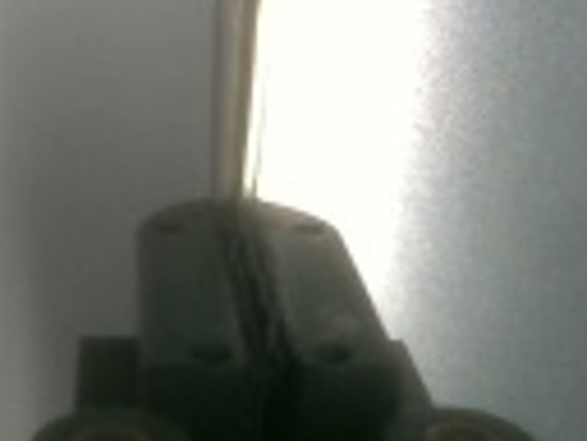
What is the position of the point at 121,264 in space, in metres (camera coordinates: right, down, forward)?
(-0.025, 0.006, 0.141)

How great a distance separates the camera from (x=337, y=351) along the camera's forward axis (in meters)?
0.079

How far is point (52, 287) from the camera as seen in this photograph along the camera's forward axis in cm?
13.7

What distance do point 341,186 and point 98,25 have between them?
5.8cm

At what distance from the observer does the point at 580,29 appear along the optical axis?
0.326 ft

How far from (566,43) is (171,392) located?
0.169 feet

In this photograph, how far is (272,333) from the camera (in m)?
0.082

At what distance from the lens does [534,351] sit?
110 millimetres

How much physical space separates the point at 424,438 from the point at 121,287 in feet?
0.247

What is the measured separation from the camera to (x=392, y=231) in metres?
0.099

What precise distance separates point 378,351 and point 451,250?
0.025 metres

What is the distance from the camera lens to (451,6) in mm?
94

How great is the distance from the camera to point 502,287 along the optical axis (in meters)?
0.105

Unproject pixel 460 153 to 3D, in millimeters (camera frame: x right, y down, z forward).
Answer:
(15, -6, 99)

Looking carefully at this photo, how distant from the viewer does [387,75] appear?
94mm

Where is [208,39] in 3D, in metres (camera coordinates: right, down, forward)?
(-0.013, -0.026, 0.144)

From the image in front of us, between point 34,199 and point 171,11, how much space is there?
0.110ft
